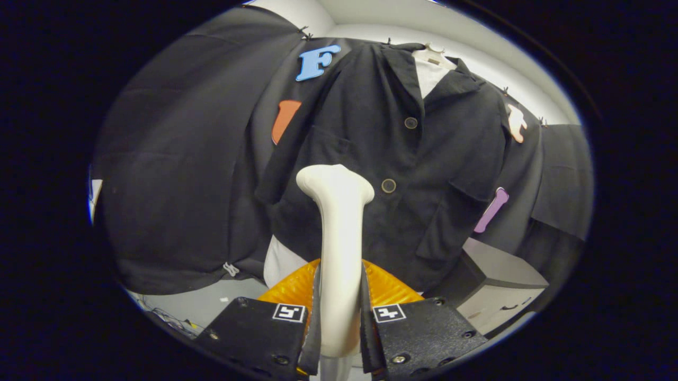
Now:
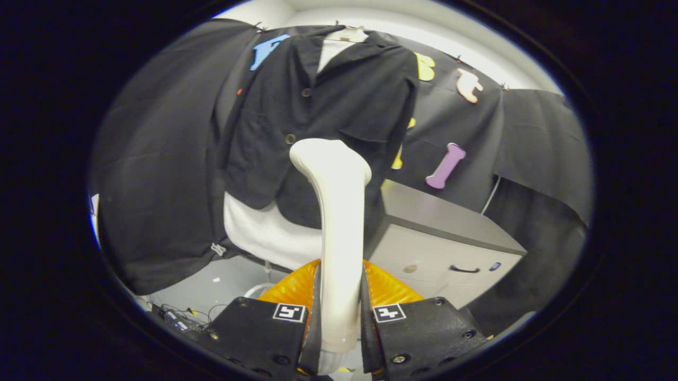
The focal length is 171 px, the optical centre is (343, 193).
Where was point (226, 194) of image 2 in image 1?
[273, 241]
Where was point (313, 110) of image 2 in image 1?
[420, 151]
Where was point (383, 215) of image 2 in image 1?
[479, 283]
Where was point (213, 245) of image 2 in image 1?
[225, 264]
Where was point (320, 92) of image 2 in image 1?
[427, 126]
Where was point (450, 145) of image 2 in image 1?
[498, 189]
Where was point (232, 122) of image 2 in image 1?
[292, 142]
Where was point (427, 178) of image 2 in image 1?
[476, 224]
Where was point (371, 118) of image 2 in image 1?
[477, 171]
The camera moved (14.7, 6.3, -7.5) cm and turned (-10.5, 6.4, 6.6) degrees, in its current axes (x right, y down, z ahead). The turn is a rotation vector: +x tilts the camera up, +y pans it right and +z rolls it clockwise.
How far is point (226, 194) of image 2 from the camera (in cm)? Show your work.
In image 1: (273, 241)
Lens distortion: too large to triangulate
Depth by eye ≈ 36.6 cm
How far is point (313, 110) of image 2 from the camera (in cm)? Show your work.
In image 1: (420, 151)
Lens distortion: too large to triangulate
Depth by eye ≈ 31.3 cm
